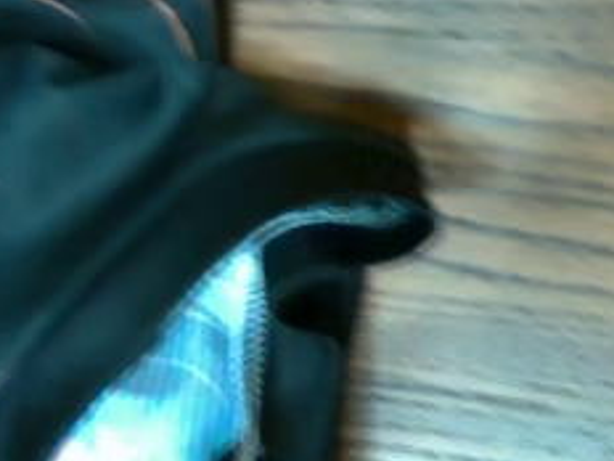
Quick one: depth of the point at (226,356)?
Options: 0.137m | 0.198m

0.198m

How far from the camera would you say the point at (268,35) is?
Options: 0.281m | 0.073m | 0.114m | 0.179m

0.179m

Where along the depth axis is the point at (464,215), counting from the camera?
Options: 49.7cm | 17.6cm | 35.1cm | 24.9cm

17.6cm

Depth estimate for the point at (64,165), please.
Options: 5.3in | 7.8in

7.8in

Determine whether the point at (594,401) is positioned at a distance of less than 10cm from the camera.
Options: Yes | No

No

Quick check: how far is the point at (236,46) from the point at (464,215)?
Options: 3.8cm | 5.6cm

5.6cm

